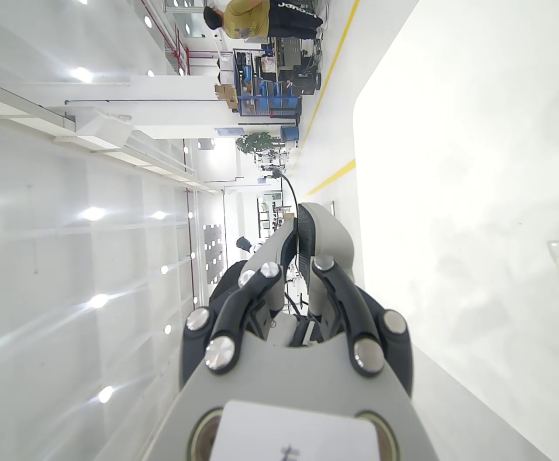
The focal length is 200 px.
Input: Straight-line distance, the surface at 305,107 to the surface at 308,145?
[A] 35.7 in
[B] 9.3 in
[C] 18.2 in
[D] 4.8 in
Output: [A] 35.7 in
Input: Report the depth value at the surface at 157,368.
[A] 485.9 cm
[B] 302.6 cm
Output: [A] 485.9 cm
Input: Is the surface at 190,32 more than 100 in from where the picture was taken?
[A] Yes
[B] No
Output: [A] Yes
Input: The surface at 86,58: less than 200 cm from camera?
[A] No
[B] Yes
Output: [A] No
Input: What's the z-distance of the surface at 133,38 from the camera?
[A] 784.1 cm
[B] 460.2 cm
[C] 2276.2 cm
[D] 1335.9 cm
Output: [B] 460.2 cm
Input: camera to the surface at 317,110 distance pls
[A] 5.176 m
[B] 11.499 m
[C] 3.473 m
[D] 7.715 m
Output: [C] 3.473 m
